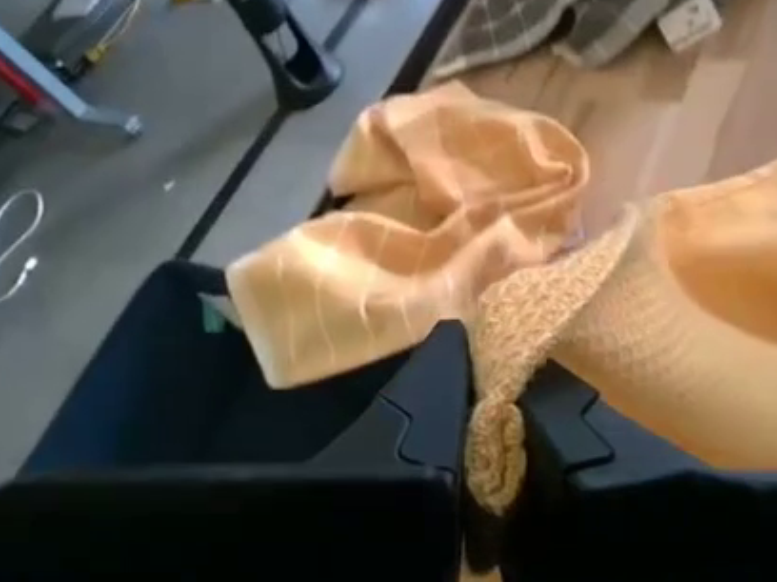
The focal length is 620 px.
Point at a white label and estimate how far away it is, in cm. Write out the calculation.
Position in the image: (692, 19)
Opposite edges: (666, 37), (715, 8)
Size in pixels = √((715 − 666)² + (37 − 8)²) = 57 px
Real size ≈ 5.0 cm
Distance = focal length × real size ÷ size in pixels = 620 × 5.0 ÷ 57 = 54.4 cm
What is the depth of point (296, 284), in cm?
39.7
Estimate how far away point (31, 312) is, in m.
2.03
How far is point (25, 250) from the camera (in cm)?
225.9
